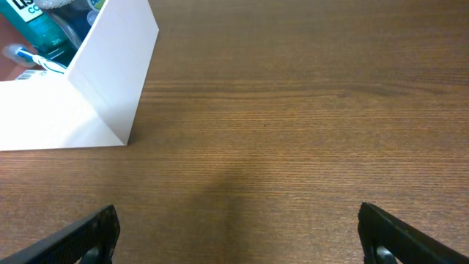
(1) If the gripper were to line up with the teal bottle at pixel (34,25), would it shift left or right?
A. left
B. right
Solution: A
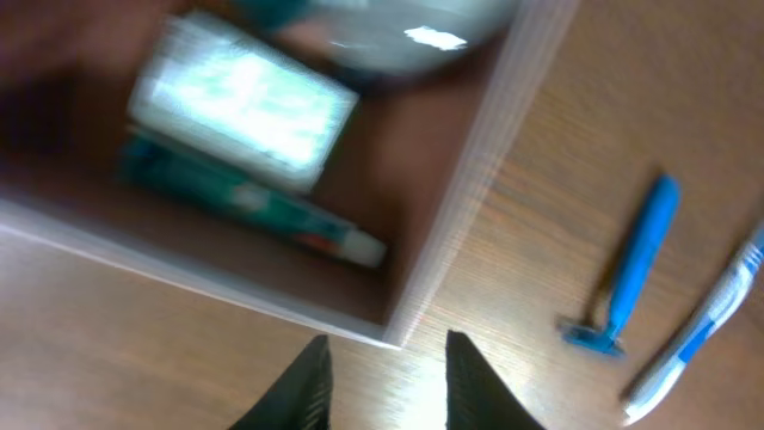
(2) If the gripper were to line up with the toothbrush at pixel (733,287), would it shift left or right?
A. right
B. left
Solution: A
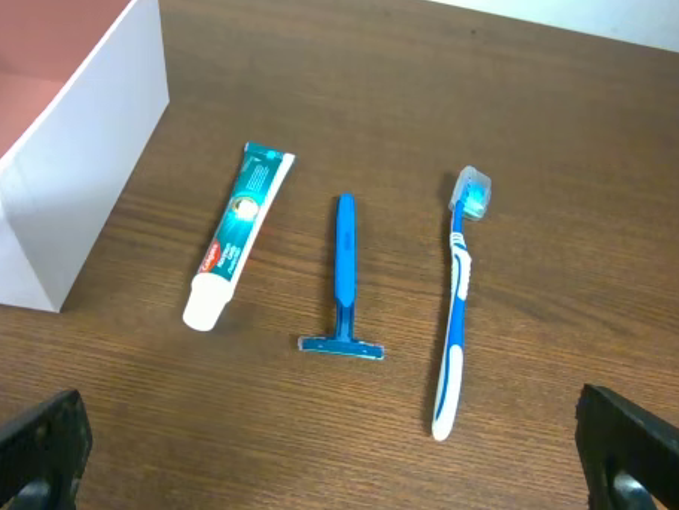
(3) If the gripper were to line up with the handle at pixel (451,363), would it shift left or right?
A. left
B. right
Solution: B
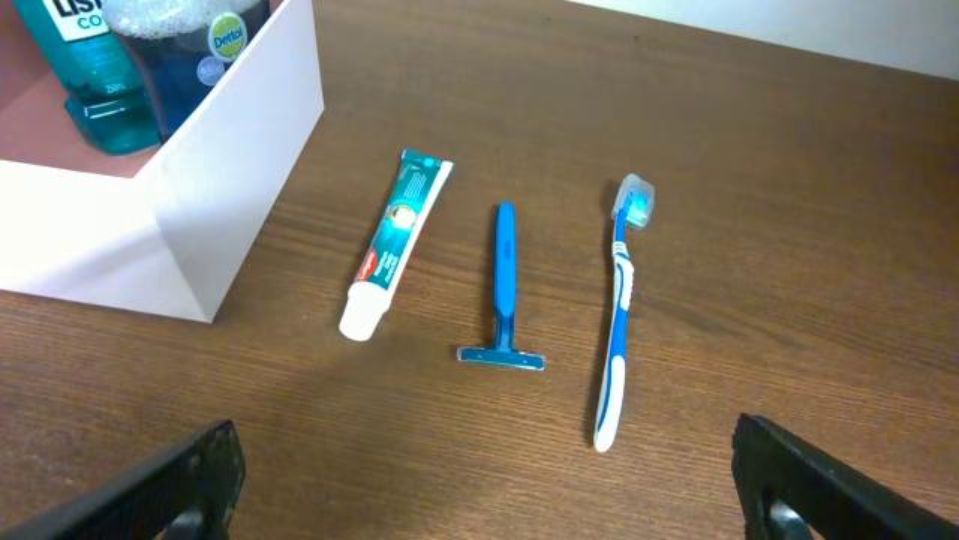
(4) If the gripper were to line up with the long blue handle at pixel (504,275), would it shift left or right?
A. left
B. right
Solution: B
